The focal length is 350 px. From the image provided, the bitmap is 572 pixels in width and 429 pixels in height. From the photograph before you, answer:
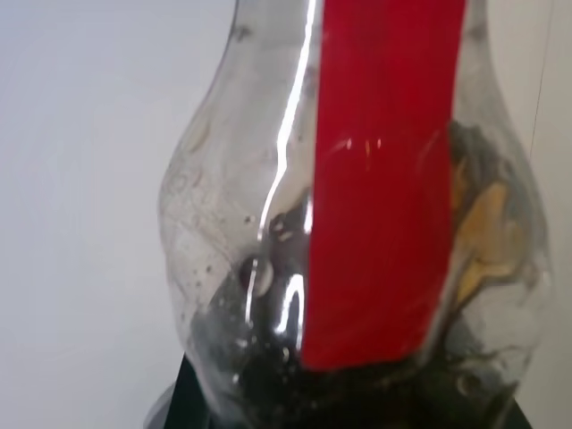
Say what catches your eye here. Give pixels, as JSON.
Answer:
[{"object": "red label strip", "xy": [383, 179]}]

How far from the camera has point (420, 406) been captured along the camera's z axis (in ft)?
0.185

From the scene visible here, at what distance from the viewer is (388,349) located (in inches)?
2.75
